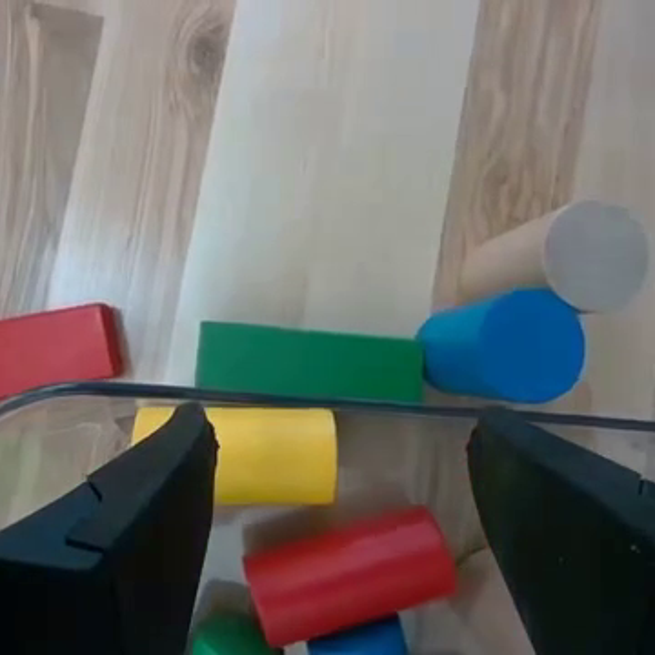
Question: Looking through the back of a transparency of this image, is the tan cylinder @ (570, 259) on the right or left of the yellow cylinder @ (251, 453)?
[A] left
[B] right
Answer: [A] left

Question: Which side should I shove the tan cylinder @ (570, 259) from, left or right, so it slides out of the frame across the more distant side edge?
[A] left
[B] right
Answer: [B] right

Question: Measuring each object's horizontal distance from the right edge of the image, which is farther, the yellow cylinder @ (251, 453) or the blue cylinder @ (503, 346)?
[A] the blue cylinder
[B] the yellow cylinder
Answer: [B] the yellow cylinder

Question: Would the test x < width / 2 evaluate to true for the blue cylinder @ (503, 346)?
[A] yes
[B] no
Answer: [B] no

